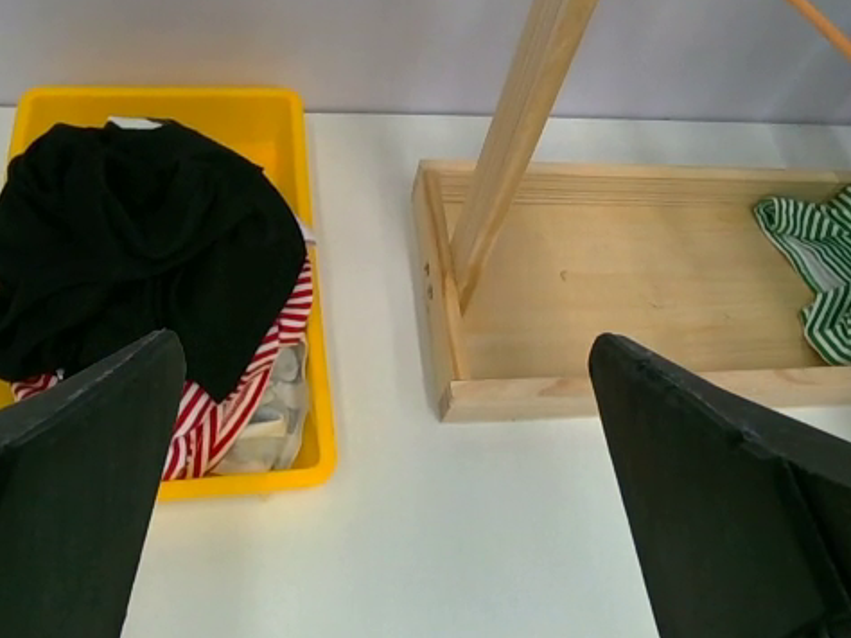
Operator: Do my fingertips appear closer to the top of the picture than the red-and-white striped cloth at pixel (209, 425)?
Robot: Yes
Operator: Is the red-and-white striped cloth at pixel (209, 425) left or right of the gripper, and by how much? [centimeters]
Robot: Left 13.3 cm
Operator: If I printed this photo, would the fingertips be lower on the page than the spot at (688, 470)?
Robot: No
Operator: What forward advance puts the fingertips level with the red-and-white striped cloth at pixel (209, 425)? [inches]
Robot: 5.6 in
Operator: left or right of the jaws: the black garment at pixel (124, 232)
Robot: Left
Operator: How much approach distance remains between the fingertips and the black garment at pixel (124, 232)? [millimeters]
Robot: 192 mm
